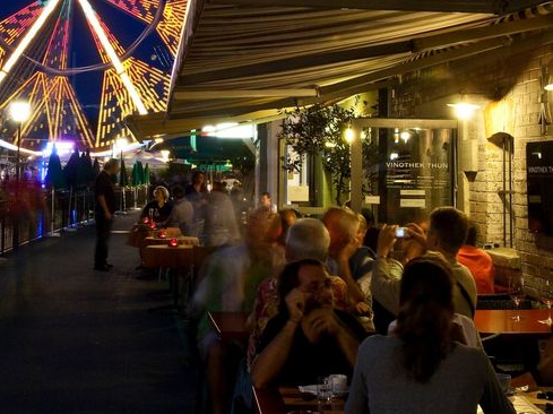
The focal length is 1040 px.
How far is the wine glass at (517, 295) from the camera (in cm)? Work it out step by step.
Opposite edges: (519, 277), (516, 310)
True size ≈ 20.9 cm
Size in the image = √((519 − 516)² + (310 − 277)²) = 33 px
Distance = focal length × true size / size in the image = 1040 × 20.9 / 33 = 658.7 cm
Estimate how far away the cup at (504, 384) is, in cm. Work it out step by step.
Opposite edges: (501, 372), (509, 394)
True size ≈ 8.4 cm
Size in the image = √((509 − 501)² + (394 − 372)²) = 23 px
Distance = focal length × true size / size in the image = 1040 × 8.4 / 23 = 379.8 cm
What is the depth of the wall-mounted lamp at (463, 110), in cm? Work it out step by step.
Opposite edges: (447, 105), (480, 105)
True size ≈ 28.3 cm
Size in the image = 480 − 447 = 33 px
Distance = focal length × true size / size in the image = 1040 × 28.3 / 33 = 891.9 cm
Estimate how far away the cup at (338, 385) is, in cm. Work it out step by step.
Opposite edges: (338, 374), (338, 396)
True size ≈ 7.9 cm
Size in the image = 396 − 374 = 22 px
Distance = focal length × true size / size in the image = 1040 × 7.9 / 22 = 373.5 cm
